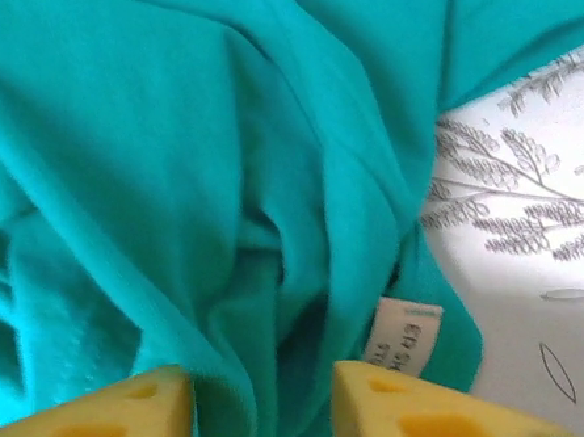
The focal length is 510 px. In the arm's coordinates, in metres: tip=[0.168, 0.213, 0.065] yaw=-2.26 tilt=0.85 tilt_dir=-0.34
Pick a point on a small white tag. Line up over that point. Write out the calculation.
Small white tag: at (406, 328)
Where the gripper would land: (263, 386)
Error right in the image ~ 0.022 m
Error up in the image ~ 0.012 m
Image right, in the arm's axes = (cos(yaw), sin(yaw)) = (cos(-2.26), sin(-2.26)) = (-0.636, -0.772)
Image up, in the arm's axes = (-sin(yaw), cos(yaw)) = (0.772, -0.636)
Move = error right * image right + error up * image up = 0.022 * (-0.636, -0.772) + 0.012 * (0.772, -0.636) = (-0.005, -0.025) m
New position = tip + move = (0.168, 0.213) + (-0.005, -0.025) = (0.163, 0.188) m
Length of the move = sqrt((-0.005)**2 + (-0.025)**2) = 0.025 m
Lined up before moving (within 0.02 m)? 0.025 >= 0.02, so no
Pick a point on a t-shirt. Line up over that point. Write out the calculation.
T-shirt: at (196, 74)
Where the gripper would land: (263, 386)
Error right in the image ~ -0.010 m
Error up in the image ~ 0.062 m
Image right, in the arm's axes = (cos(yaw), sin(yaw)) = (cos(-2.26), sin(-2.26)) = (-0.636, -0.772)
Image up, in the arm's axes = (-sin(yaw), cos(yaw)) = (0.772, -0.636)
Move = error right * image right + error up * image up = -0.010 * (-0.636, -0.772) + 0.062 * (0.772, -0.636) = (0.054, -0.032) m
New position = tip + move = (0.168, 0.213) + (0.054, -0.032) = (0.222, 0.181) m
Length of the move = sqrt(0.054**2 + (-0.032)**2) = 0.063 m
Lined up before moving (within 0.02 m)? 0.063 >= 0.02, so no
